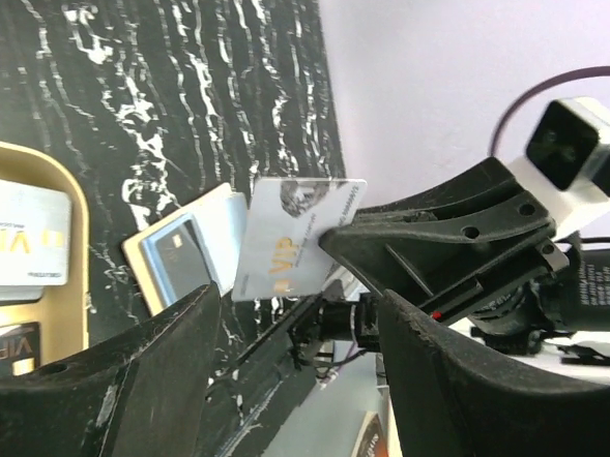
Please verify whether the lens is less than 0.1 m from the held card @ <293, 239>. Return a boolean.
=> False
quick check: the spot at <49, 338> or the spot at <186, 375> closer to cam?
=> The spot at <186, 375>.
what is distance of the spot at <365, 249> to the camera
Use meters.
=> 0.208 m.
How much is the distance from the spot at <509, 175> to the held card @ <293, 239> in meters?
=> 0.131 m.
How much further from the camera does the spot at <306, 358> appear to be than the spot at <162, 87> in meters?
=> 0.202 m.
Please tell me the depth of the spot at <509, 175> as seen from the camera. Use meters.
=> 0.232 m.
